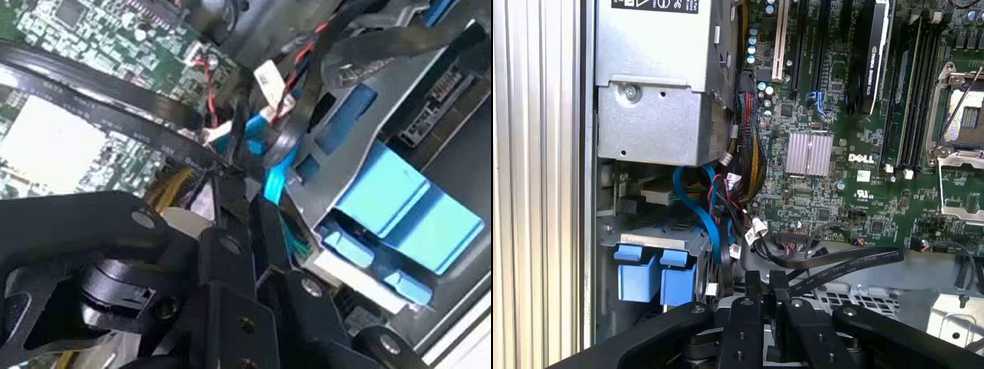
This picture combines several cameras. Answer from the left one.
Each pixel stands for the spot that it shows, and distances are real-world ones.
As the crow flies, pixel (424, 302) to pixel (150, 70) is 180 millimetres.
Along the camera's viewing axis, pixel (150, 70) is 307 millimetres out.
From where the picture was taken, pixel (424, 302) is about 217 millimetres away.
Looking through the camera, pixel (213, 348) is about 82 millimetres away.
